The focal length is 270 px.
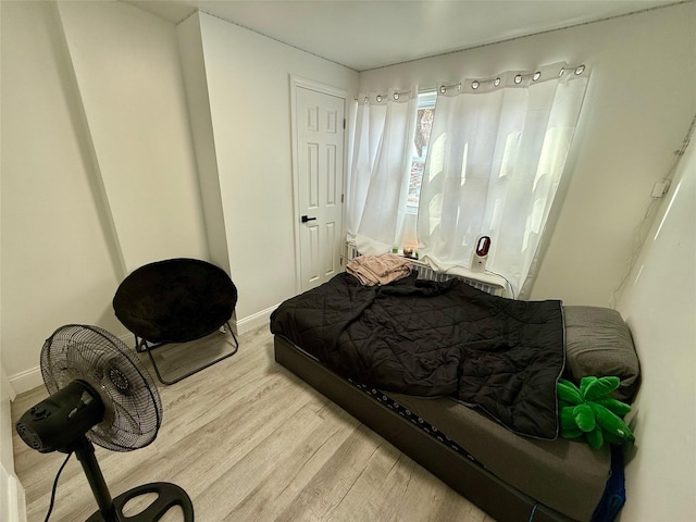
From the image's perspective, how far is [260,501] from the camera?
4.12 feet

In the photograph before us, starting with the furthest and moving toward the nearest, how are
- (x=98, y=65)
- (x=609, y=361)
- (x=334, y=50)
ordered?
(x=334, y=50), (x=98, y=65), (x=609, y=361)

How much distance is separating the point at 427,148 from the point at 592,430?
86.7 inches

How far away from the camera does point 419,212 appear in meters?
2.64

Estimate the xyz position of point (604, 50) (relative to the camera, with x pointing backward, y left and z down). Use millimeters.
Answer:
(-1706, -1611, -1324)

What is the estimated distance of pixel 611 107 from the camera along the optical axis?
1744mm

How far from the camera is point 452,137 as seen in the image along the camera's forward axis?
233 centimetres

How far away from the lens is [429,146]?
2.45 m

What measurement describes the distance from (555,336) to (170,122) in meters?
2.84

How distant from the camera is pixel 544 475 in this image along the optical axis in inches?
41.2

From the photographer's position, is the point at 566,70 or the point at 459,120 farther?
the point at 459,120

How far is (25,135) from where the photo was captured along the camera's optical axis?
1.52 m

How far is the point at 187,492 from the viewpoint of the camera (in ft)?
4.19

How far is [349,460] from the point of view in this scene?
56.6 inches

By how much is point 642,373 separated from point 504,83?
2.01m

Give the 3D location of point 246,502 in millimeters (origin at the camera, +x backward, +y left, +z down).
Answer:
(-1249, 468, 1114)

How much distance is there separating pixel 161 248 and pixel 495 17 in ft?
9.13

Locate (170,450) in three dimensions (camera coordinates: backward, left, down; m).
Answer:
(-1.45, 0.95, 1.02)

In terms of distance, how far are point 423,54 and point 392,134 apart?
66cm

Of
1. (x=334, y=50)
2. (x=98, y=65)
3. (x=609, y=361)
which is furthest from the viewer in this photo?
(x=334, y=50)

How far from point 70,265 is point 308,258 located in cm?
179

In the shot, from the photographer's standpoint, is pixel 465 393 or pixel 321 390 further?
pixel 321 390

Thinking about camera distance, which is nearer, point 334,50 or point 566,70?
point 566,70
